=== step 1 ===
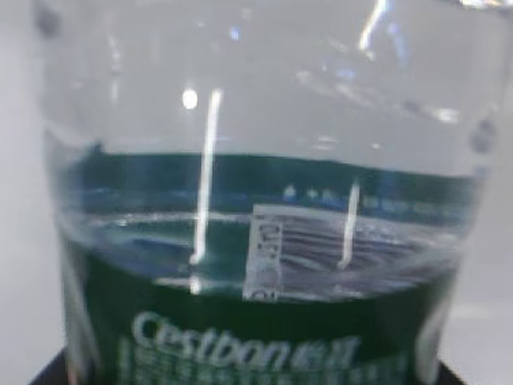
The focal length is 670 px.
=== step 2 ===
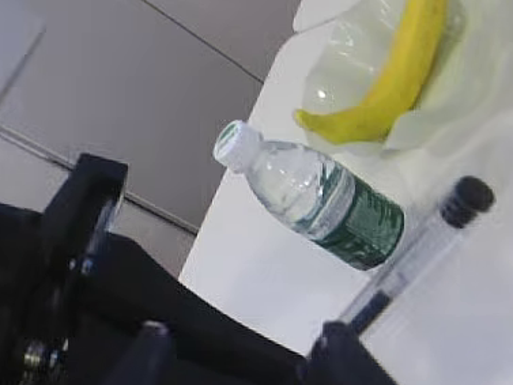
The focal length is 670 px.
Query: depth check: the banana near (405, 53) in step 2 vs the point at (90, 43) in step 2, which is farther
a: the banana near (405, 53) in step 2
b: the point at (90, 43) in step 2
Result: b
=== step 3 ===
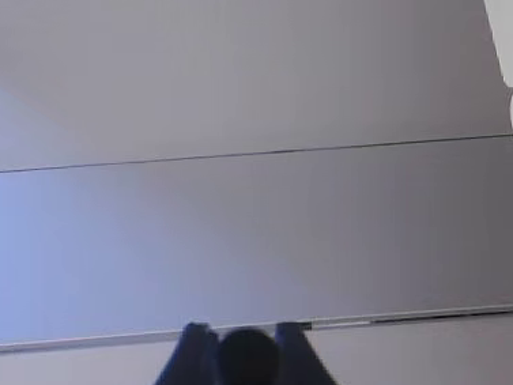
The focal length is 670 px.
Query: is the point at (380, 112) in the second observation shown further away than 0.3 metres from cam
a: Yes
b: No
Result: a
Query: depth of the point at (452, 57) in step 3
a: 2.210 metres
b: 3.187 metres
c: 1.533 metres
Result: c
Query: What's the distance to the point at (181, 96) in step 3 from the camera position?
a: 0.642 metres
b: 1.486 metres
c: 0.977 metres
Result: b
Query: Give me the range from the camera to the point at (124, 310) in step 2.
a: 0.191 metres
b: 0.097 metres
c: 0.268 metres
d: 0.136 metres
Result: a
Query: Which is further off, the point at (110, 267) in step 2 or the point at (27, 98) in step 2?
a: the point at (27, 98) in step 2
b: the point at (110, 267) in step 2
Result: a
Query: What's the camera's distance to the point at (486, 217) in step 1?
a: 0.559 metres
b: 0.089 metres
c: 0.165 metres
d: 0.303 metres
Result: c
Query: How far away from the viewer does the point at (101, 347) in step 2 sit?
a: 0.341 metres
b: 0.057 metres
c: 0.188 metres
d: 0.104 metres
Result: c
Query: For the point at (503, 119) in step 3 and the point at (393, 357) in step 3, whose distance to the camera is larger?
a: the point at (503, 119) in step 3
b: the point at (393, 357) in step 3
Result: a
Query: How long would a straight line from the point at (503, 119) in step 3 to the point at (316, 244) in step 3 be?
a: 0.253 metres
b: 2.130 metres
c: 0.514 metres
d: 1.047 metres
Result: c
